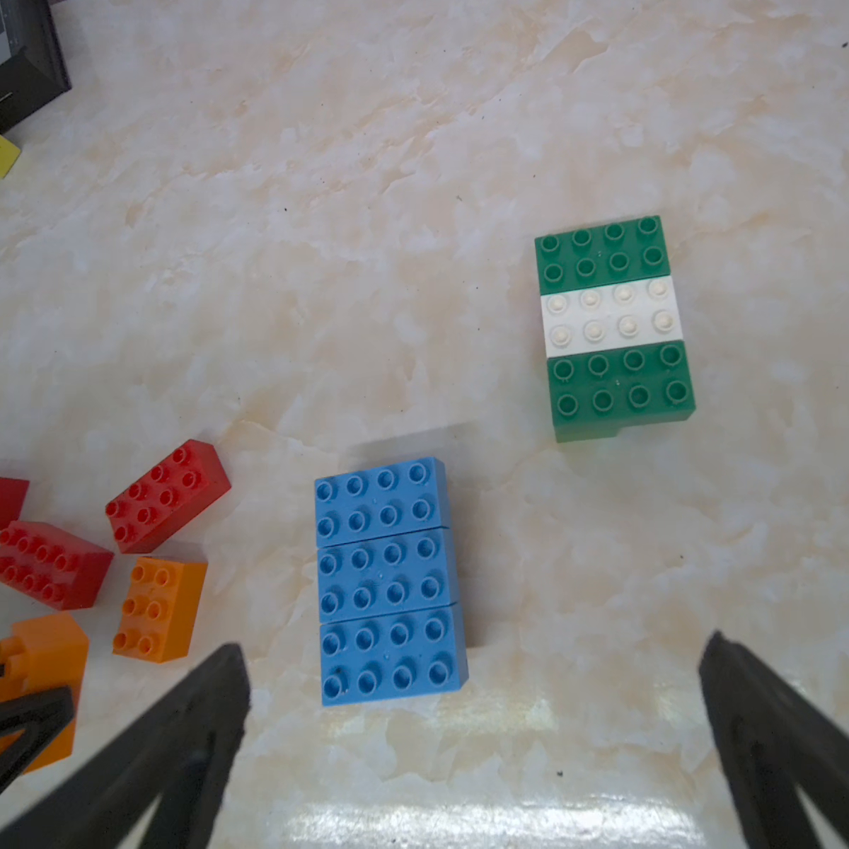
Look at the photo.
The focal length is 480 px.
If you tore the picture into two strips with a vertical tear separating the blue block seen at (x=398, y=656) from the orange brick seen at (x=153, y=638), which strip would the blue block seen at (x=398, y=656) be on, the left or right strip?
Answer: right
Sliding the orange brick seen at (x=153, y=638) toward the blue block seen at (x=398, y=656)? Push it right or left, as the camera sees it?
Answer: right
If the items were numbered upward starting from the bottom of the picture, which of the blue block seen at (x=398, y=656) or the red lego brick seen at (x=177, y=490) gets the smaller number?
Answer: the blue block
